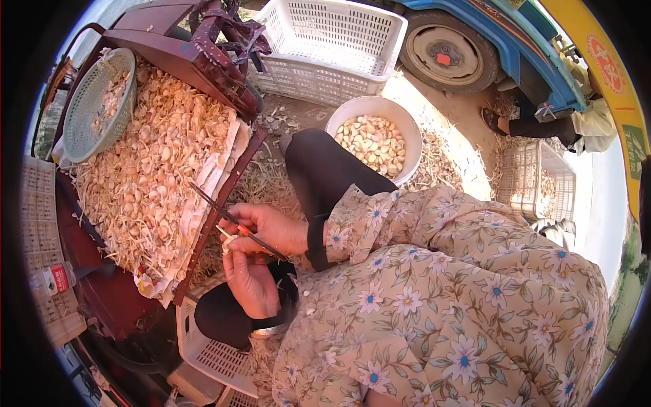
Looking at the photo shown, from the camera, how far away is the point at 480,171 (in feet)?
2.774

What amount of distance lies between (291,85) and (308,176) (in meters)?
0.541

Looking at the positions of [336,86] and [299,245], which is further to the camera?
[336,86]

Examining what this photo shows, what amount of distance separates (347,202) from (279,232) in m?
0.114

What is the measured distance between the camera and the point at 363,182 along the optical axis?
1.221 ft

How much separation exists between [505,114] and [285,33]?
1.308 meters

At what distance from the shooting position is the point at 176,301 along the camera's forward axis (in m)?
0.381

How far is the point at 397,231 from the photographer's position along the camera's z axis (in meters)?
0.257

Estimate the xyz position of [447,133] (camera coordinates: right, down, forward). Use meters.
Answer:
(0.489, -0.332, 0.798)

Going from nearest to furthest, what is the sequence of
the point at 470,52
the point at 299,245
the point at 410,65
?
the point at 299,245 < the point at 470,52 < the point at 410,65

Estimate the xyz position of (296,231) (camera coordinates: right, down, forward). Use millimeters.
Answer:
(-56, 32, 276)

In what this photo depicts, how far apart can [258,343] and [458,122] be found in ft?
3.631

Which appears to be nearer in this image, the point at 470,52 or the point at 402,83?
the point at 470,52

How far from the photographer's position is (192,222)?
35.8 centimetres

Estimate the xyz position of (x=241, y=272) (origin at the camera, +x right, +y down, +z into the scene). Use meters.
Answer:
(-0.140, 0.094, 0.271)

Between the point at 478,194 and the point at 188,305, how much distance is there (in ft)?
4.222

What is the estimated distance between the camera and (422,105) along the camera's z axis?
81.5cm

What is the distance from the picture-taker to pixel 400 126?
60.4cm

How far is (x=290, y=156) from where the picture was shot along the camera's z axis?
38.3 centimetres

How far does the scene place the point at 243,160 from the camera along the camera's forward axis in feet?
1.240

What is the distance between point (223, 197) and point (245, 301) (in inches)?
8.79

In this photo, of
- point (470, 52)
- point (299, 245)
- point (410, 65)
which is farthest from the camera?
point (410, 65)
